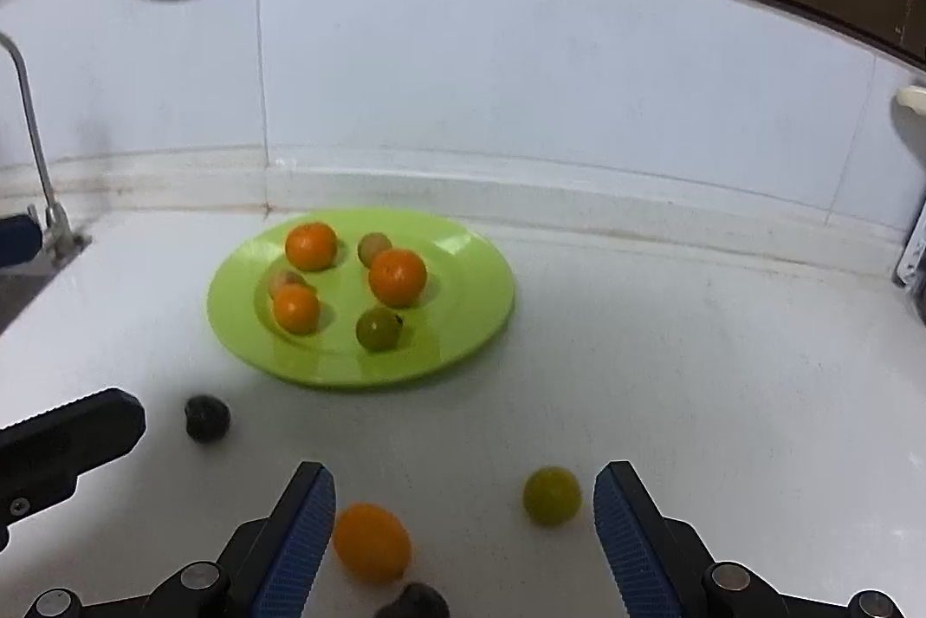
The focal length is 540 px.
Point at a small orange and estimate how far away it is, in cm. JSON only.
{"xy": [396, 273], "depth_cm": 35.4}
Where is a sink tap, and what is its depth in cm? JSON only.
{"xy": [64, 242], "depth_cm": 43.0}
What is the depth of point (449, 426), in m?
0.296
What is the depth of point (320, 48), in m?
0.411
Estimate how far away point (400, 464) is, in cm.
27.2
